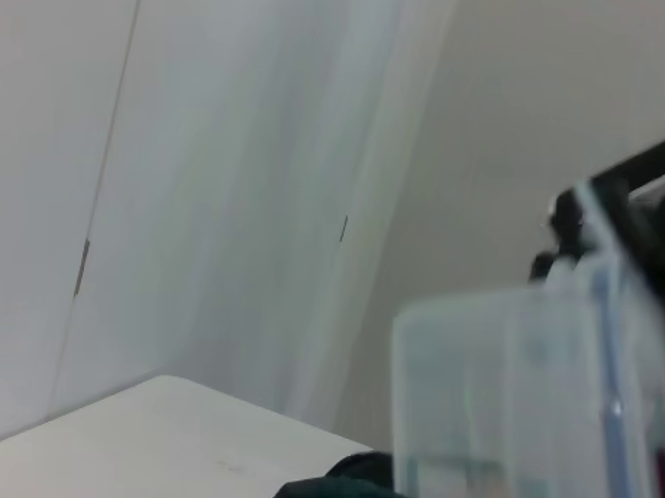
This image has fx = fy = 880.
Operator: How much depth separates the spot at pixel (45, 226) from the spot at pixel (504, 41)?
Robot: 103.5 cm
Operator: What is the distance between the camera and the spot at pixel (176, 15)?
Robot: 68.0 cm
Operator: Work out how much farther the spot at pixel (520, 22) lies from the camera than the spot at pixel (289, 285) does.
Robot: 42.8 cm
Operator: Which one is more distant from the lens: the spot at pixel (58, 22) or the spot at pixel (319, 25)?
Robot: the spot at pixel (319, 25)
Operator: From the spot at pixel (319, 25), how far is the spot at pixel (504, 41)?
Robot: 73.7 cm
